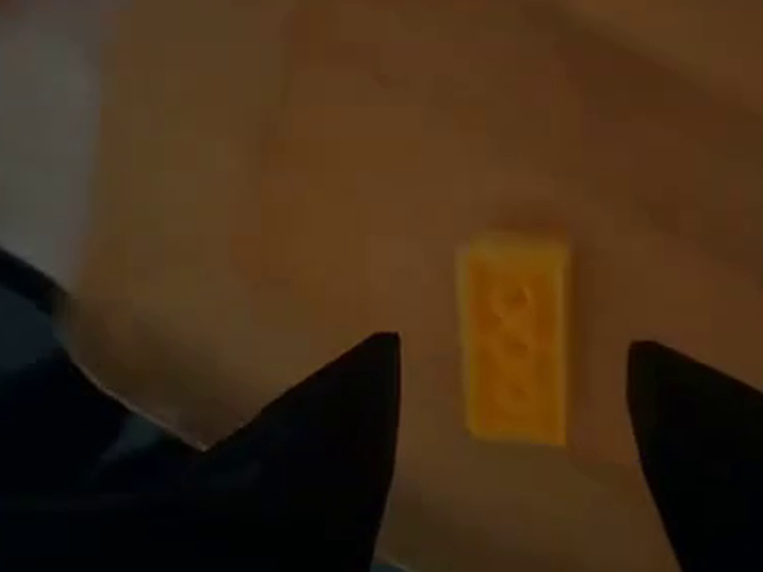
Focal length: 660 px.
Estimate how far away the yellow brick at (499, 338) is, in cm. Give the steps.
Actual size ≈ 3.5 cm
Edges: (461, 338), (569, 340)
Size in pixels = √((569 - 461)² + (340 - 338)²) = 108 px
Distance from the camera = focal length × actual size / size in pixels = 660 × 3.5 / 108 = 21.4 cm
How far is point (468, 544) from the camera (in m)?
0.276
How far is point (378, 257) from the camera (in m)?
0.237
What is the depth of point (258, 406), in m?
0.282
